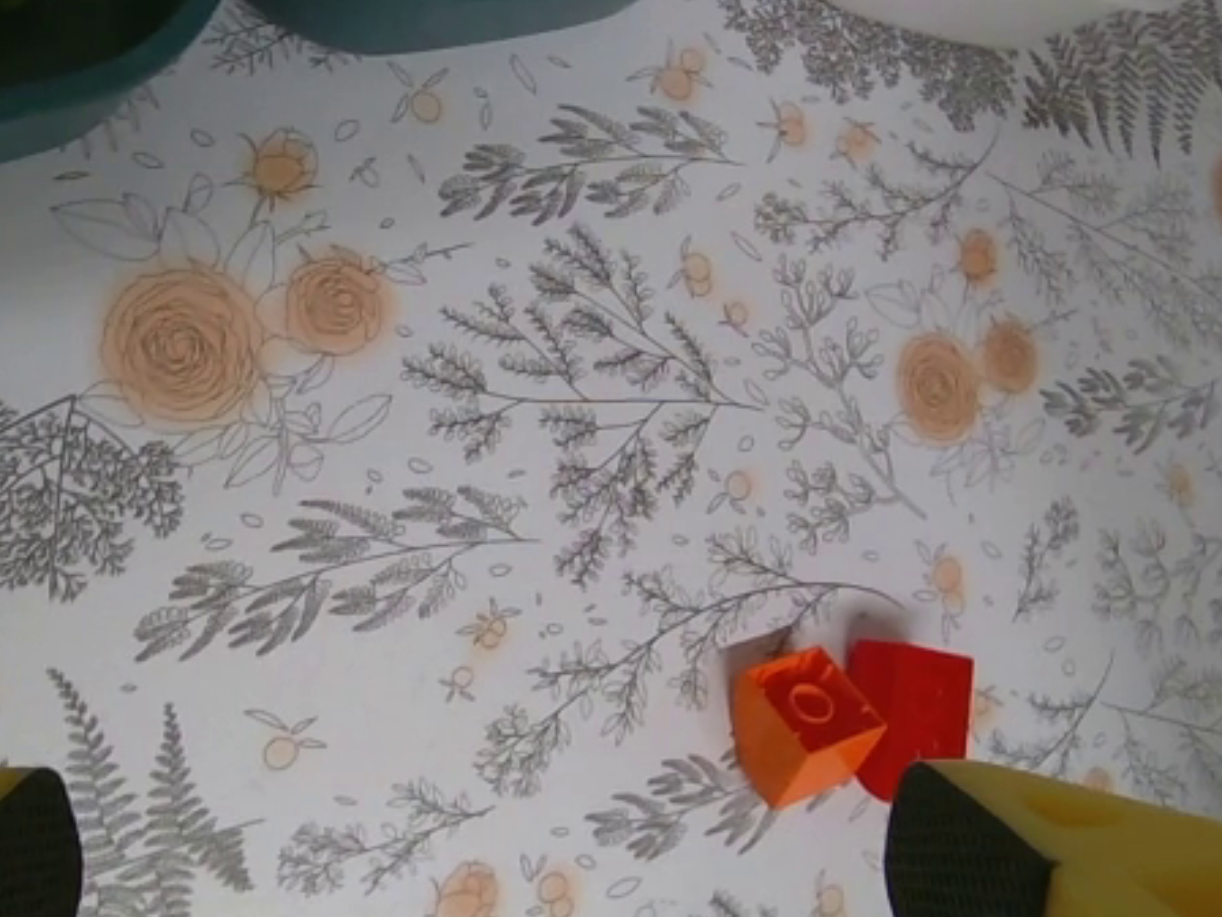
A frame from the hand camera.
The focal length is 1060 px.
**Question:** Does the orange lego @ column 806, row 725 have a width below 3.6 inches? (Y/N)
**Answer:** Y

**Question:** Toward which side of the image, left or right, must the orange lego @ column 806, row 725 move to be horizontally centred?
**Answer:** left

